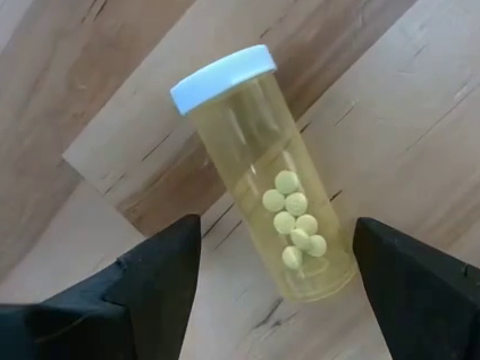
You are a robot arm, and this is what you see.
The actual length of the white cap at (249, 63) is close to 2.7 cm.
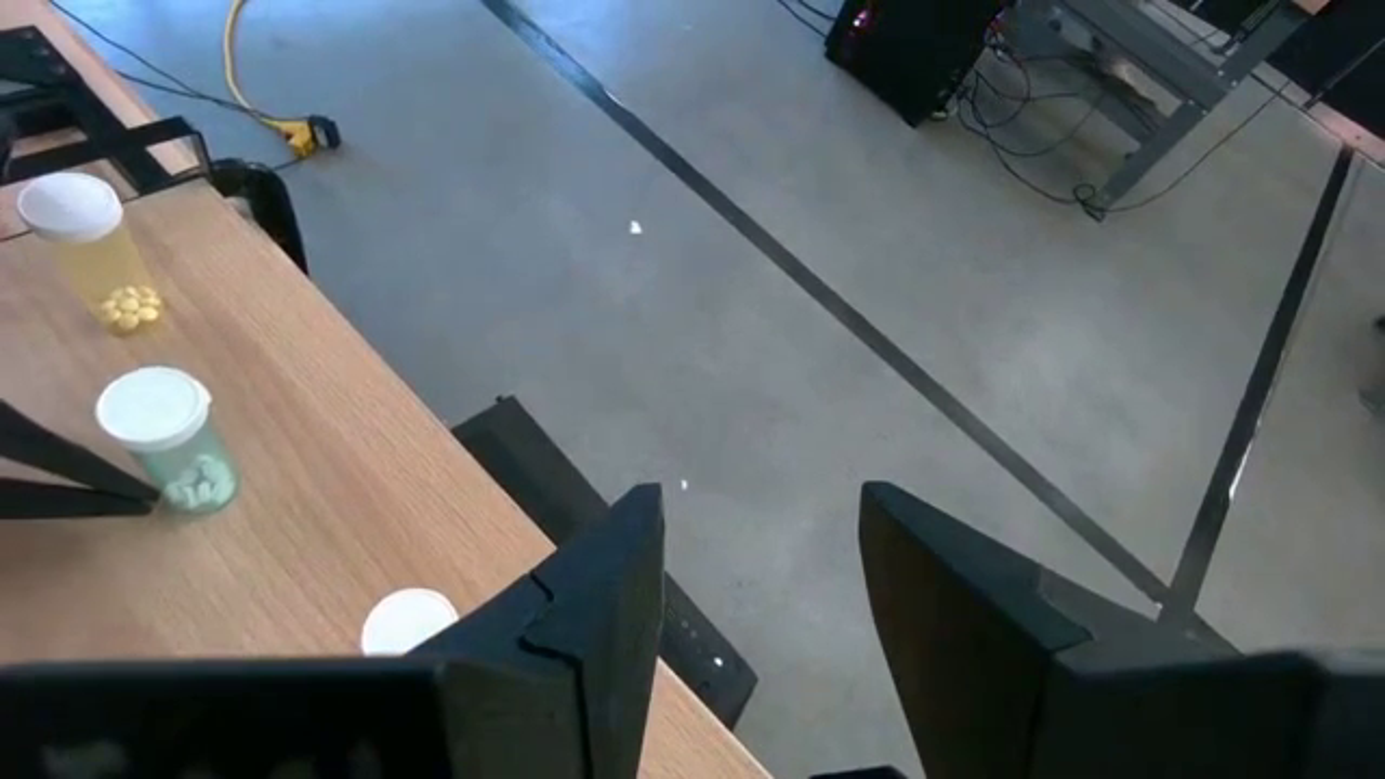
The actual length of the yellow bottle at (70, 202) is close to 6.4 cm.
